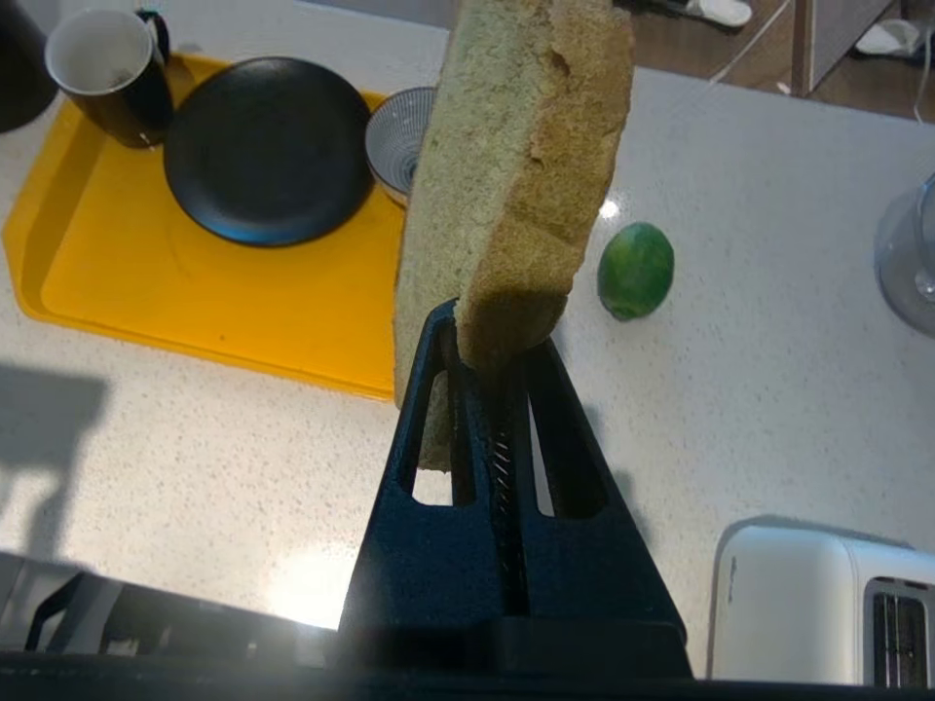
Question: Let me know whether the lime exceeds 4 cm in width.
Answer: yep

Question: I'd like to know the distance between the lime at (636, 259) and the yellow tray at (126, 274).
Answer: 45.8 cm

Question: Give me the depth of the lime.
Answer: 53.3 cm

